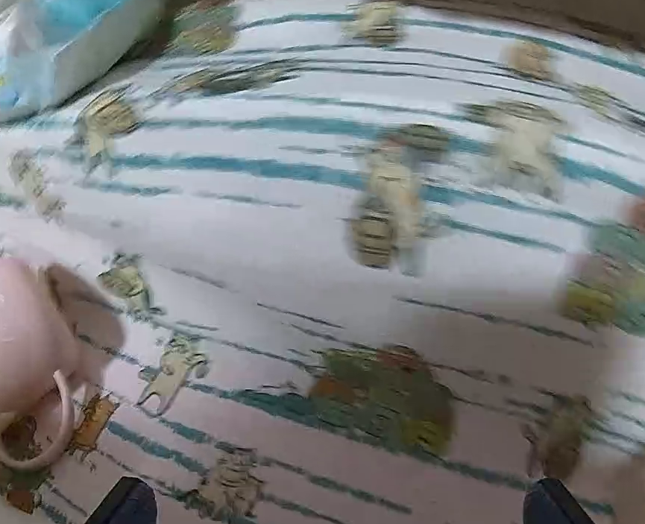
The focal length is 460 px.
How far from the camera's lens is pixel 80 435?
21.6 cm

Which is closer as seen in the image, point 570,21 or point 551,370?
point 551,370

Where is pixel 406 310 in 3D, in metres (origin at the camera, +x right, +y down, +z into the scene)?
(0.033, 0.019, 0.176)

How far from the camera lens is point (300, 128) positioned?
153 mm

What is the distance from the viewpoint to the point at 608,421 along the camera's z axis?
166 mm

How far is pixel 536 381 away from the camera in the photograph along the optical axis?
6.77 inches

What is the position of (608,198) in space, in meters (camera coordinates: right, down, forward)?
(0.089, -0.024, 0.124)

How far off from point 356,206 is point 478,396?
0.101m

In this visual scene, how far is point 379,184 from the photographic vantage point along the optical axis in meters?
0.153

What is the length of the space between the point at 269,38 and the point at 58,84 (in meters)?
0.106

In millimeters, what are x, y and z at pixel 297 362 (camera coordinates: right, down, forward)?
(-13, 50, 225)

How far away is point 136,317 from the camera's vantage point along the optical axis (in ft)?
0.840

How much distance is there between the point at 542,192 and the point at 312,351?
12.8 cm

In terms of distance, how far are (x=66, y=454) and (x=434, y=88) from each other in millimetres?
249

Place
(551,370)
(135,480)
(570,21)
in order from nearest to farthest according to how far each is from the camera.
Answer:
1. (135,480)
2. (551,370)
3. (570,21)

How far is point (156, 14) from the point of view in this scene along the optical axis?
24.5 centimetres

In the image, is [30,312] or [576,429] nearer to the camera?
[576,429]

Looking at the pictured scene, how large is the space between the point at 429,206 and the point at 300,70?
0.254 ft

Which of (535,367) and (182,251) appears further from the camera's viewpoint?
(182,251)

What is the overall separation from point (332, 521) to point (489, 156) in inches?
6.28

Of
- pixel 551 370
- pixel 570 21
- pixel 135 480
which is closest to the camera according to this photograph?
pixel 135 480

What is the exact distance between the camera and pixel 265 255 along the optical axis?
7.34 inches

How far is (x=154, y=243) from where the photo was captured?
0.682ft
